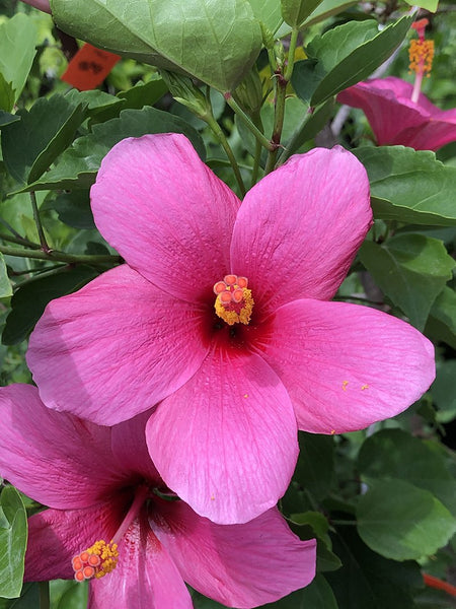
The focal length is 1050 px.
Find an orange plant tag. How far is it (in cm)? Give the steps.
Pixel: (89, 67)
Edge pixels: (65, 81), (112, 53)
Size in the image = sqrt((112 - 65)^2 + (81 - 53)^2) = 55 px
True size: about 2.4 cm
Distance from the camera = focal length * true size / size in the image = 1050 * 2.4 / 55 = 45.8 cm
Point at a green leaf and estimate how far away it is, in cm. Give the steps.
Pixel: (102, 142)
Edge pixels: (23, 189), (177, 118)
Size in the image = sqrt((177 - 23)^2 + (189 - 118)^2) = 170 px
True size: about 6.4 cm
Distance from the camera = focal length * true size / size in the image = 1050 * 6.4 / 170 = 39.5 cm
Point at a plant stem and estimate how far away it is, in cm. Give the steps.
Pixel: (281, 102)
Edge pixels: (269, 173), (294, 27)
Size in the image = sqrt((294 - 269)^2 + (173 - 27)^2) = 148 px
True size: about 5.2 cm
Distance from the camera = focal length * true size / size in the image = 1050 * 5.2 / 148 = 36.9 cm
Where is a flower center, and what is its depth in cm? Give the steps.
Pixel: (105, 550)
Edge pixels: (79, 581), (148, 488)
Size in the image = sqrt((148 - 79)^2 + (581 - 488)^2) = 116 px
True size: about 4.1 cm
Distance from the camera = focal length * true size / size in the image = 1050 * 4.1 / 116 = 37.1 cm
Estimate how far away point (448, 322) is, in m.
0.457
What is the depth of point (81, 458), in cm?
38.4
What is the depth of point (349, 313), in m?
0.353
